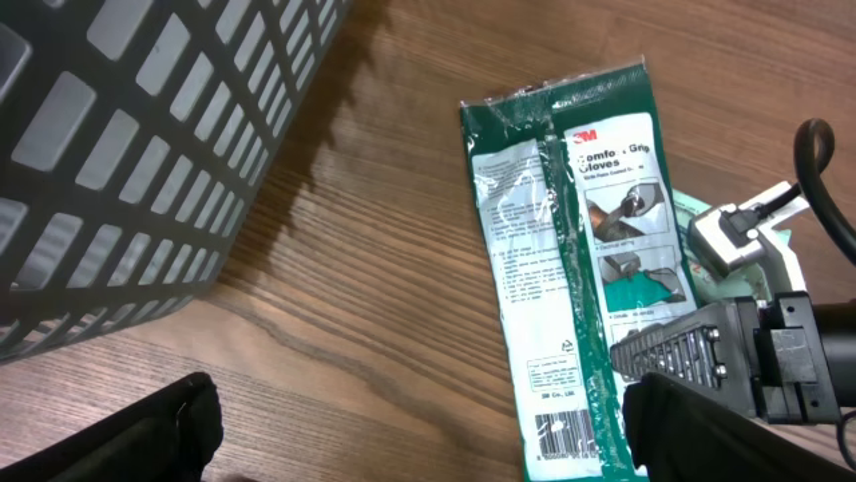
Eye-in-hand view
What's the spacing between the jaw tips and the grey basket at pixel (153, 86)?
Around 14.0 cm.
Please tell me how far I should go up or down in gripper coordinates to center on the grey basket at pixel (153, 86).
Up by 5.5 cm.
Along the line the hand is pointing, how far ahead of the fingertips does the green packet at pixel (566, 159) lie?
Around 25.4 cm.
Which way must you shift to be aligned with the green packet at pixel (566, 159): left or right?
Right.
